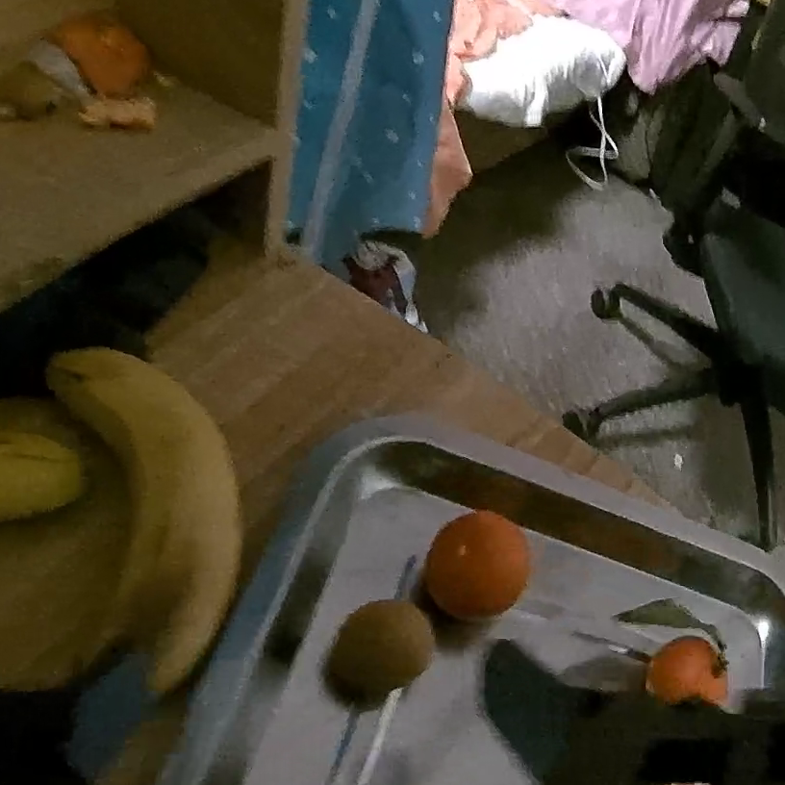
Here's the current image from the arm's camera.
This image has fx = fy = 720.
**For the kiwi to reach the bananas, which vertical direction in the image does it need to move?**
up

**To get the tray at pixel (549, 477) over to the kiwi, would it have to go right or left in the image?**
left

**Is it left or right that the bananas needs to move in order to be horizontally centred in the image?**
right

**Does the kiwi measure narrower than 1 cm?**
nope

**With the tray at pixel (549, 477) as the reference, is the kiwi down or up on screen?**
down

